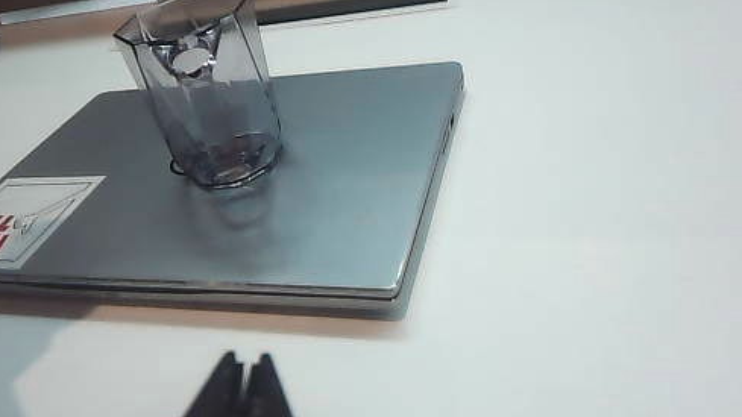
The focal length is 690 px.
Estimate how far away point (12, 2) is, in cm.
97.1
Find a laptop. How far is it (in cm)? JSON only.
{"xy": [337, 193], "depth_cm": 38.5}
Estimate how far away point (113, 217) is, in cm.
42.3
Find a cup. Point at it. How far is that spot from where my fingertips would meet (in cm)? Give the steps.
Where the fingertips would meet: pixel (249, 381), depth ≈ 9.6 cm
Cup: pixel (202, 91), depth ≈ 38.2 cm
Forward = object depth − fingertip depth = 38.2 − 9.6 = 28.6 cm
Right of the fingertips ≈ -5.3 cm
Down from the fingertips ≈ -4.9 cm
Total distance = √(forward² + right² + down²) = √(28.6² + (-5.3)² + (-4.9)²) = 29.5 cm
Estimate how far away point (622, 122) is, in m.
0.410
